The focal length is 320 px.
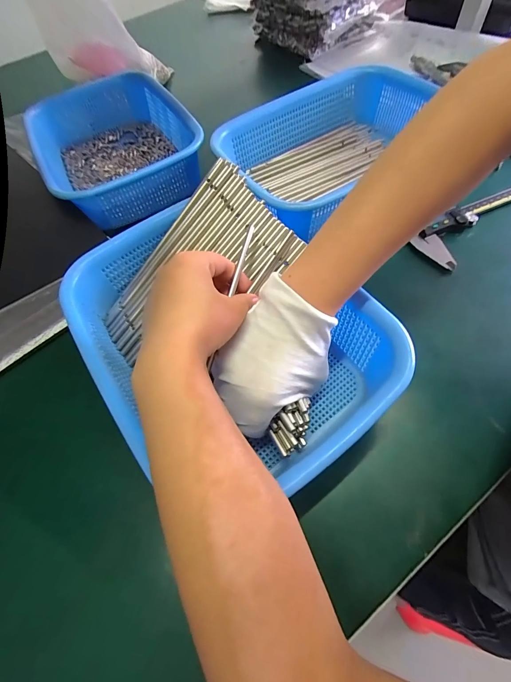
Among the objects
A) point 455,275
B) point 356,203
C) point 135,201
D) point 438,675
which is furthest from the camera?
point 438,675

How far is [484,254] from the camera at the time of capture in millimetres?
357

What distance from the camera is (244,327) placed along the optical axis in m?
0.248

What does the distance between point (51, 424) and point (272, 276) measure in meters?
0.280

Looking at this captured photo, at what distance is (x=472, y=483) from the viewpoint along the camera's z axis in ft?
0.823

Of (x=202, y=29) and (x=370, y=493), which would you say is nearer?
(x=370, y=493)

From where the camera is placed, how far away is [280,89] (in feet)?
2.046

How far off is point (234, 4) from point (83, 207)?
68.4 centimetres

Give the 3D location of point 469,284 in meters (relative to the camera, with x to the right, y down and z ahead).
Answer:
(0.229, -0.060, 0.341)

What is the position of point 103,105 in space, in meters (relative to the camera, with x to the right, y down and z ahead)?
(-0.244, -0.377, 0.511)

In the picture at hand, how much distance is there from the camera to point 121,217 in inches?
16.33

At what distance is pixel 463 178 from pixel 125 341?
0.300 m

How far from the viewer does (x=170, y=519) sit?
6.23 inches

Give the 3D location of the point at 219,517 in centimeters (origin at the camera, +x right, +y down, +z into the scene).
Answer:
(-1.7, 8.2, 14.8)

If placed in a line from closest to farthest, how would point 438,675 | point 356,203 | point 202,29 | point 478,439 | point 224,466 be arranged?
1. point 224,466
2. point 356,203
3. point 478,439
4. point 438,675
5. point 202,29

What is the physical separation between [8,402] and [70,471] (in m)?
0.100

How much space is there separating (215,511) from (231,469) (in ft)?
0.067

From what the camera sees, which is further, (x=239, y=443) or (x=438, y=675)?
(x=438, y=675)

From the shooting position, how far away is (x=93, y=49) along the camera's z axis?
1.624 feet

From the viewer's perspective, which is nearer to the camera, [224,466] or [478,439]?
[224,466]

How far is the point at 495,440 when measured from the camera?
262 mm

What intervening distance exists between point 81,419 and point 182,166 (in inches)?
12.77

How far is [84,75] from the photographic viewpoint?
21.05 inches
